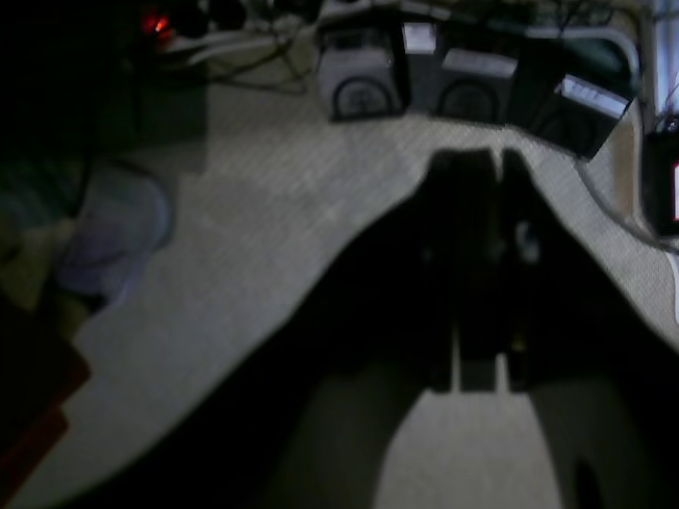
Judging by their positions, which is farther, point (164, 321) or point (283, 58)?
point (164, 321)

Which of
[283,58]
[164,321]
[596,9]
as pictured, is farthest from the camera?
[164,321]

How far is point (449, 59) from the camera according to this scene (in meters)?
0.59

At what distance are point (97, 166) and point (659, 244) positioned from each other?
0.73 metres

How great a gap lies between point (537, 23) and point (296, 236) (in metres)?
0.41

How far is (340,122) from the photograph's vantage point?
0.65 metres

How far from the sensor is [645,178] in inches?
23.05

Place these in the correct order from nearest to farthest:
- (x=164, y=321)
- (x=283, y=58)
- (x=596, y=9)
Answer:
(x=596, y=9)
(x=283, y=58)
(x=164, y=321)

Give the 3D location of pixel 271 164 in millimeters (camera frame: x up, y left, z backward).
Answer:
(113, 80, -741)

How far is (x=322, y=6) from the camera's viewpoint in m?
0.54

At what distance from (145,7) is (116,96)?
0.15 metres

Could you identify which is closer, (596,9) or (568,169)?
(596,9)

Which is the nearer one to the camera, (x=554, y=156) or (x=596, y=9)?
(x=596, y=9)

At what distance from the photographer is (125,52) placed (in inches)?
25.33

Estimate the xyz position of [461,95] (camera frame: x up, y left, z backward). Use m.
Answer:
(0.177, -0.134, -0.607)

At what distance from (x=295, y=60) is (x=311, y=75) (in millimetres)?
24

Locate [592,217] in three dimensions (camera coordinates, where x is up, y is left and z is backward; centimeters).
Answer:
(4.9, -33.8, -71.0)

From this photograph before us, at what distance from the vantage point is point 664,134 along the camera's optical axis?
537mm

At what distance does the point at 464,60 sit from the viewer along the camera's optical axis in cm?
58.5

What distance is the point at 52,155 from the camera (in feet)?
2.43

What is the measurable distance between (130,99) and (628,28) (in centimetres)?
57.0

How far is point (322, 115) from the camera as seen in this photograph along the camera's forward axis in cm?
68.8

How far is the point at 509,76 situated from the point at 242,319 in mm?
527
